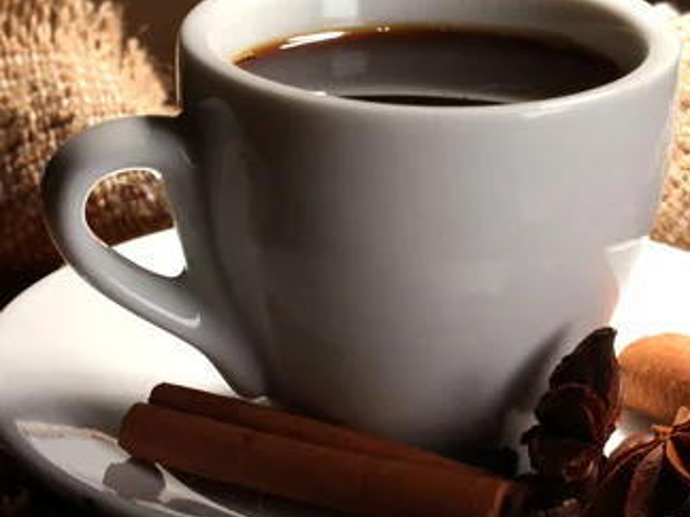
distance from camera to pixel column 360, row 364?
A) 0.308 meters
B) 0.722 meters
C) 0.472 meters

C

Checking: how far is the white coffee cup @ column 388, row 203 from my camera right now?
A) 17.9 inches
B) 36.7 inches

A

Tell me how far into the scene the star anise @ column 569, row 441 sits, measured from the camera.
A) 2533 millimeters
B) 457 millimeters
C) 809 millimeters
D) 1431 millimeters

B

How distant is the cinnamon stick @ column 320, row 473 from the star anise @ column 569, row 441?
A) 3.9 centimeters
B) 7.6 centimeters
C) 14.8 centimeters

A

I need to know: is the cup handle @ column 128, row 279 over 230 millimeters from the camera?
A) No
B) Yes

B

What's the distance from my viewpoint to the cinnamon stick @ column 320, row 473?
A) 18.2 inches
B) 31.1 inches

A

